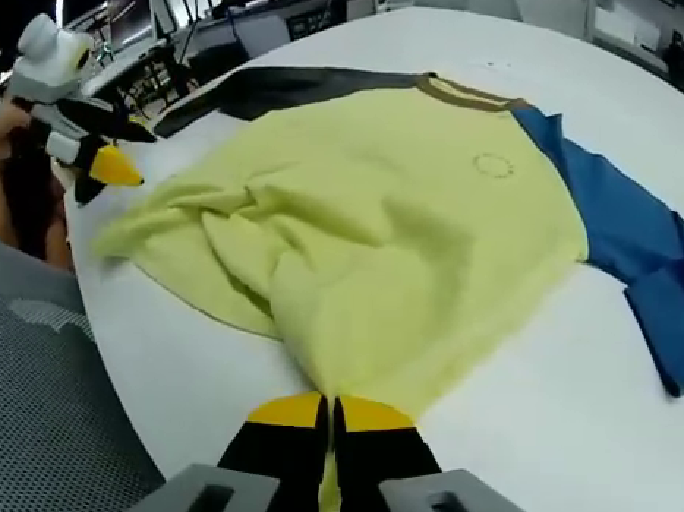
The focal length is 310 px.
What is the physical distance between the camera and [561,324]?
0.456 feet

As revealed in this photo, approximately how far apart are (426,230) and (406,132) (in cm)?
12.9

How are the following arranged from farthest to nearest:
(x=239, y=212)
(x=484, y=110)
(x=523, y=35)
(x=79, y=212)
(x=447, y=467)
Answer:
1. (x=523, y=35)
2. (x=79, y=212)
3. (x=484, y=110)
4. (x=239, y=212)
5. (x=447, y=467)

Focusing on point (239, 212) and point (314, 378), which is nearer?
point (314, 378)

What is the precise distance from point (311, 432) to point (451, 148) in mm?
240

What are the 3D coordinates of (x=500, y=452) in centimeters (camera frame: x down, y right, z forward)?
(9.1, 7.5, 10.8)

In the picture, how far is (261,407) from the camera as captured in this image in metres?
0.092

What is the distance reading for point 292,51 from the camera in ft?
1.781

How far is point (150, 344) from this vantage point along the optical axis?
0.569 ft

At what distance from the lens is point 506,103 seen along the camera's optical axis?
0.276 meters

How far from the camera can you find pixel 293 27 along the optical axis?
1.661 meters

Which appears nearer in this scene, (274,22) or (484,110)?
(484,110)

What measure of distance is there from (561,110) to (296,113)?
32.4 centimetres

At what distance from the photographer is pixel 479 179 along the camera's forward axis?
0.214m

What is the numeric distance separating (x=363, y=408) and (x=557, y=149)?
0.868 feet

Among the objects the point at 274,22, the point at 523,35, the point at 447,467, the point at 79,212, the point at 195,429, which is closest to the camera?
the point at 447,467

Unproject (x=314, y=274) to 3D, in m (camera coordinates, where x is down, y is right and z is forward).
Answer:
(0.010, -0.016, 0.173)

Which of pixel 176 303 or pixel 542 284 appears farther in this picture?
pixel 176 303

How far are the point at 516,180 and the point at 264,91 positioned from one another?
1.119 feet

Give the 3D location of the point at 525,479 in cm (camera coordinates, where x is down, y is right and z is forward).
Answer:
(10.4, 8.7, 9.7)

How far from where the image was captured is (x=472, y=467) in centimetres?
10.7

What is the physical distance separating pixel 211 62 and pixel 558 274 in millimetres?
2734

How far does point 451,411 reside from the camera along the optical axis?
12.6 centimetres
